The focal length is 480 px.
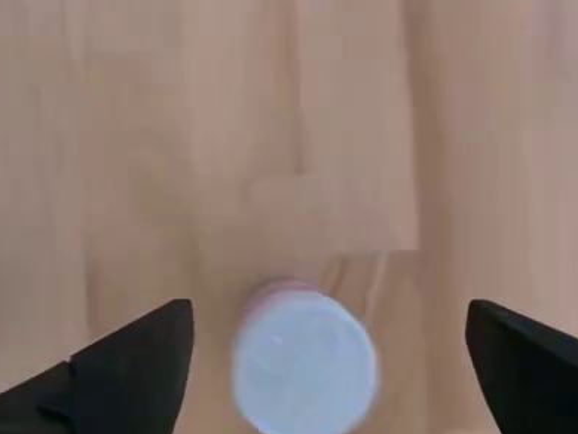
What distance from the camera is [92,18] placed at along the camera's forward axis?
197mm

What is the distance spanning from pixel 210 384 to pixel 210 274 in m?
0.04

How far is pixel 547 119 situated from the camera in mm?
211

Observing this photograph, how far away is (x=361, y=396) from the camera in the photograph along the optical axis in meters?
0.12

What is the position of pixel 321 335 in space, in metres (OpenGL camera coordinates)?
(0.008, -0.030, -0.123)

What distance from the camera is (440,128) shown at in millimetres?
207

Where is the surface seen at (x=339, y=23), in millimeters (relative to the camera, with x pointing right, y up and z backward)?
(21, 81, -205)

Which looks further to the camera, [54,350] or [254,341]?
[54,350]

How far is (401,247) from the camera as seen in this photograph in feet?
0.67

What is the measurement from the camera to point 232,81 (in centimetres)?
20.0

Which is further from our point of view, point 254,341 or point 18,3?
point 18,3

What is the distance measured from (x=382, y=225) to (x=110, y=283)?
0.11 meters

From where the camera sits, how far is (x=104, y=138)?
19.5cm

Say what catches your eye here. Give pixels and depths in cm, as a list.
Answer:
- white cap [305, 364]: 12.2 cm

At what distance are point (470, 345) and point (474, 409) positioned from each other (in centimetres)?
11.7

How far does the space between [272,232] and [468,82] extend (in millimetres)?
106

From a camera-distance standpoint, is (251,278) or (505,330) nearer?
(505,330)

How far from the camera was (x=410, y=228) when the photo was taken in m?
0.20
